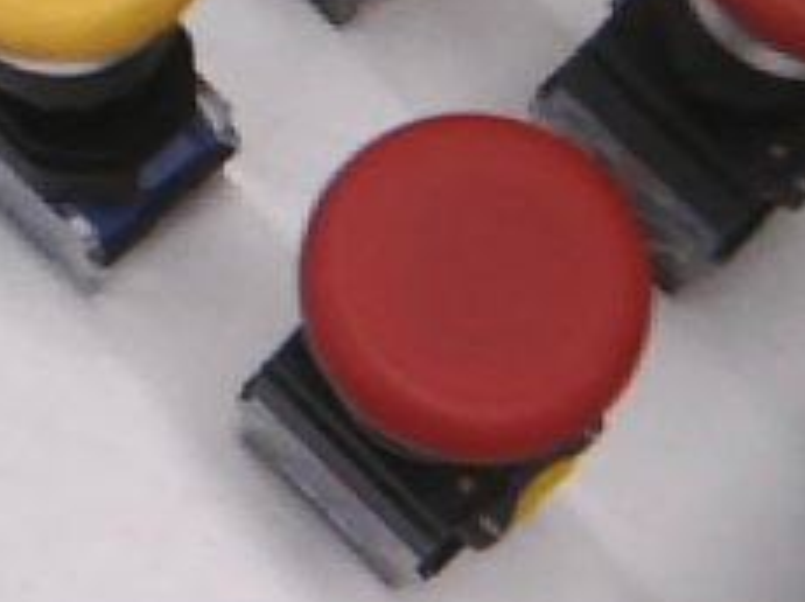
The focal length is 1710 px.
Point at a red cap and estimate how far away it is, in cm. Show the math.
Location: (474, 274)
Opposite edges: (302, 288), (649, 288)
Size in the image = 649 − 302 = 347 px
Real size ≈ 3.7 cm
Distance from the camera = focal length × real size / size in the image = 1710 × 3.7 / 347 = 18.2 cm
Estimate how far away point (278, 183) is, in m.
0.26
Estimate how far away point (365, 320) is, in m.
0.18
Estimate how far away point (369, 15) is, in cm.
26.9
